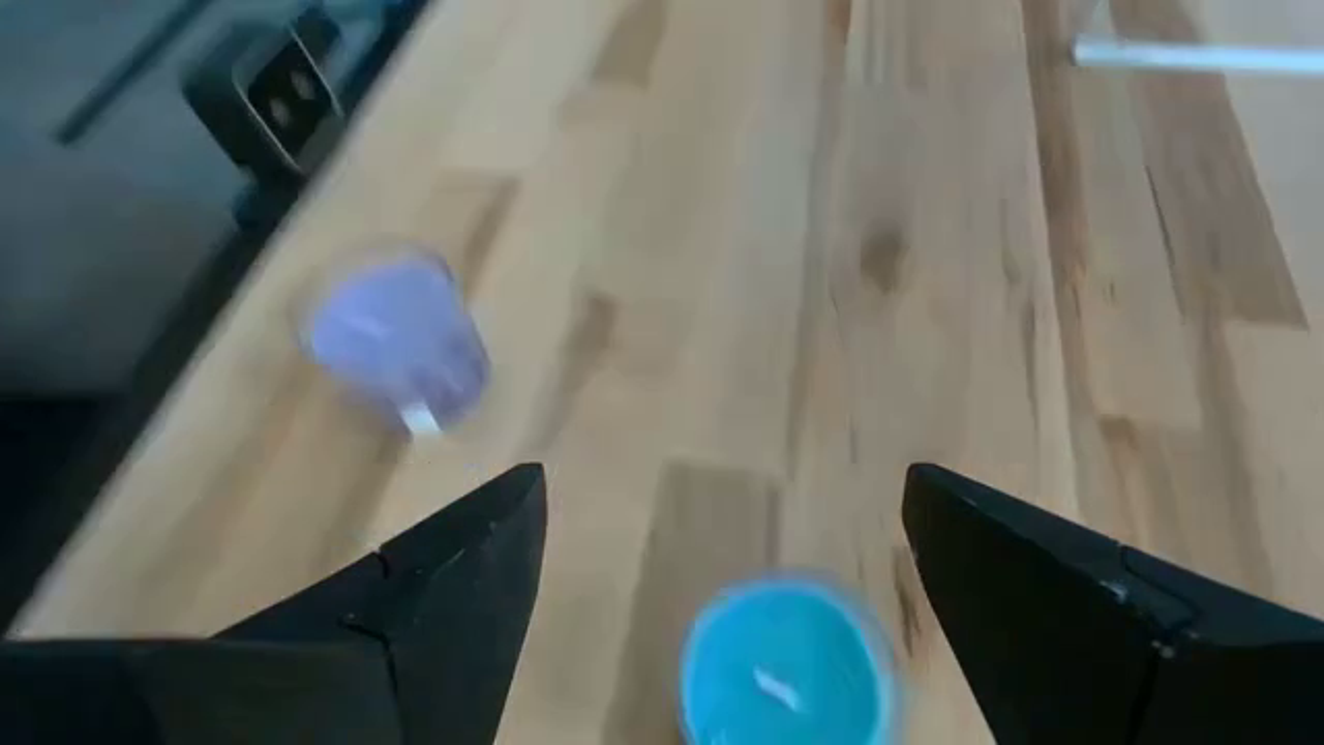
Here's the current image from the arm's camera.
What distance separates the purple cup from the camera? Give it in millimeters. 213
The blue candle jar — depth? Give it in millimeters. 155
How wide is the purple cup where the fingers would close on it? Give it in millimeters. 58
